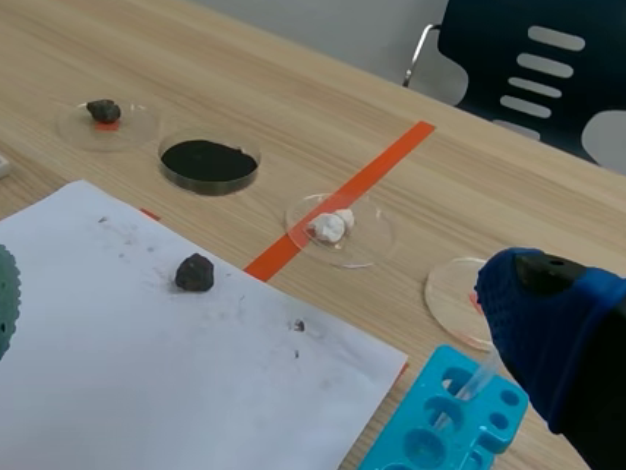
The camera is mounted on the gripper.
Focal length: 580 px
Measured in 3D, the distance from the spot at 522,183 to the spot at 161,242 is 14 in.
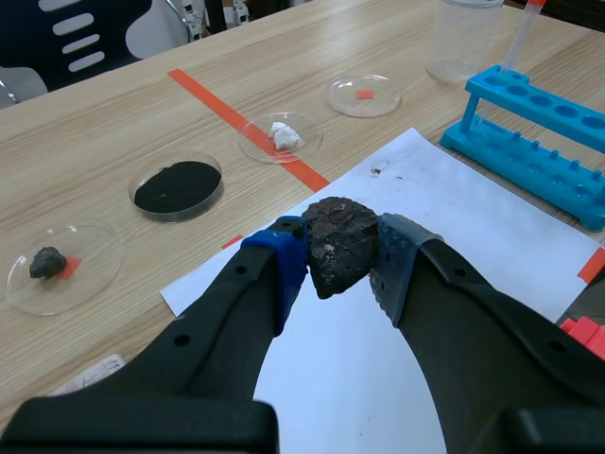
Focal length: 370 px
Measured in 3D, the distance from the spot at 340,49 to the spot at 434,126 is 9 in.
